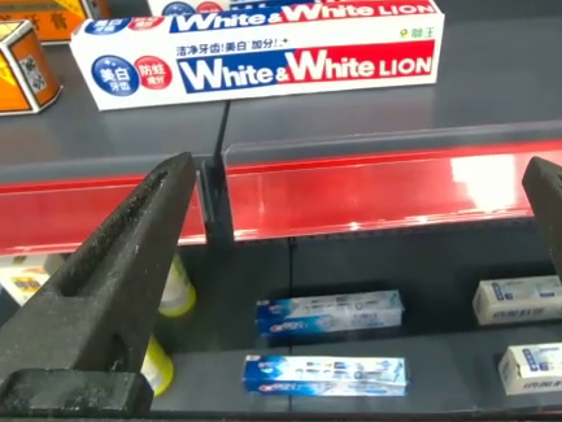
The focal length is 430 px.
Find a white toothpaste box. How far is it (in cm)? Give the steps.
Position in the image: (306, 47)
Edge pixels: (80, 66), (441, 38)
Span in pixels = √((441 - 80)² + (66 - 38)²) = 362 px
Real span ≈ 20.9 cm
Depth = focal length × real span / span in pixels = 430 × 20.9 / 362 = 24.8 cm
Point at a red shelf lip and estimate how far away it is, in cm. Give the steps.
Position in the image: (358, 192)
Edge pixels: (483, 145), (488, 218)
Span in pixels = √((488 - 483)² + (218 - 145)²) = 73 px
Real span ≈ 4.0 cm
Depth = focal length × real span / span in pixels = 430 × 4.0 / 73 = 23.6 cm
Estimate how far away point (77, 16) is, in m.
0.327
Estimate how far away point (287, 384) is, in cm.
52.9
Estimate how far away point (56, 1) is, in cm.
32.1
